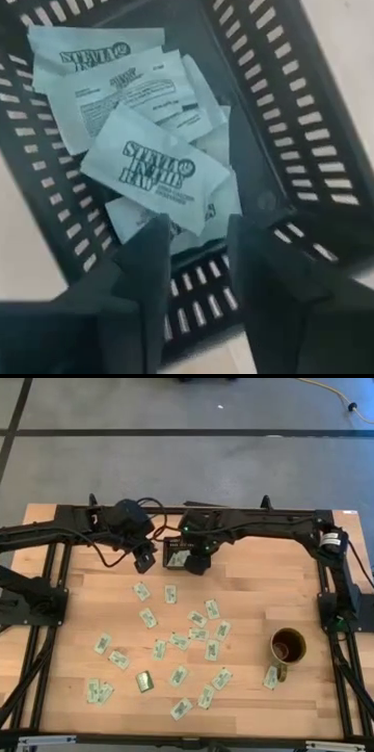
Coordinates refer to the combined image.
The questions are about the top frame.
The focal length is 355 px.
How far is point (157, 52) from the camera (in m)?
0.161
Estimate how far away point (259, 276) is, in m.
0.078
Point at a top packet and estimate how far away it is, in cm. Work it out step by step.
Pixel: (156, 171)
Edges: (97, 135), (214, 199)
Size in the image = √((214 − 97)² + (199 − 135)²) = 133 px
Actual size ≈ 6.1 cm
Distance from the camera = focal length × actual size / size in the image = 355 × 6.1 / 133 = 16.3 cm
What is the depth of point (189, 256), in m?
0.172
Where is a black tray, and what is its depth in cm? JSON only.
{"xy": [305, 136], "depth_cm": 14.3}
